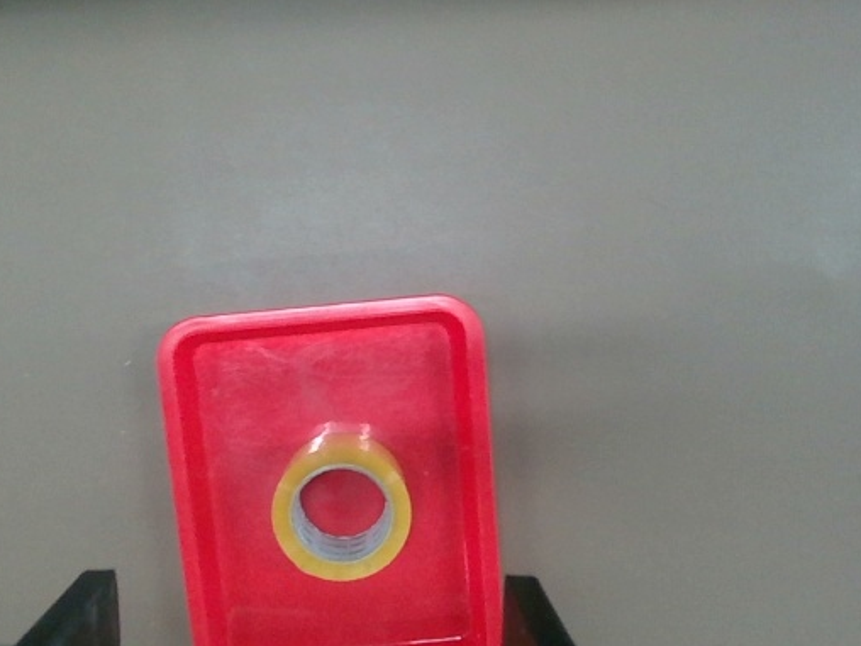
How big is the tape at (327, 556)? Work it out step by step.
Physical size ~ 11.8 cm
Edges: (341, 433), (341, 580)
Apparent size = 580 - 433 = 147 px
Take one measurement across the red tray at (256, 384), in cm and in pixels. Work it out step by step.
Physical size ~ 26.1 cm
Edges: (177, 513), (491, 484)
Apparent size = sqrt((491 - 177)**2 + (513 - 484)**2) = 315 px
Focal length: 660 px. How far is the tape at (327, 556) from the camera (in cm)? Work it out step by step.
Depth = focal length * physical size / apparent size = 660 * 11.8 / 147 = 53.0 cm
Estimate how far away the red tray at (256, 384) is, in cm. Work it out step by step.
Depth = focal length * physical size / apparent size = 660 * 26.1 / 315 = 54.7 cm
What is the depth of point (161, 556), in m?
0.578
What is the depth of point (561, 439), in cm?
56.6
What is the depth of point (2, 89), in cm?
53.5
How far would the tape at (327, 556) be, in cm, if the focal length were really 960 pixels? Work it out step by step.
Depth = focal length * physical size / apparent size = 960 * 11.8 / 147 = 77.1 cm
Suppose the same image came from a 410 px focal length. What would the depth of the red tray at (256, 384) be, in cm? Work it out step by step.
Depth = focal length * physical size / apparent size = 410 * 26.1 / 315 = 34.0 cm
